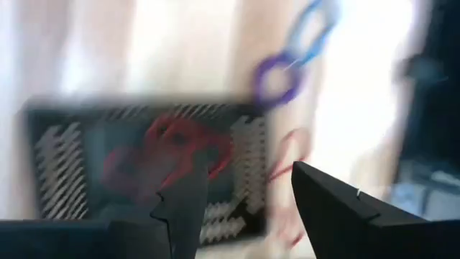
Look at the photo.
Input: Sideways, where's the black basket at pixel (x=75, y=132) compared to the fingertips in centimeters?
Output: From here, 13.4 cm left.
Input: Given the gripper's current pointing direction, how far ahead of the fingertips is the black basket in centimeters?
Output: That'd be 7.5 cm.
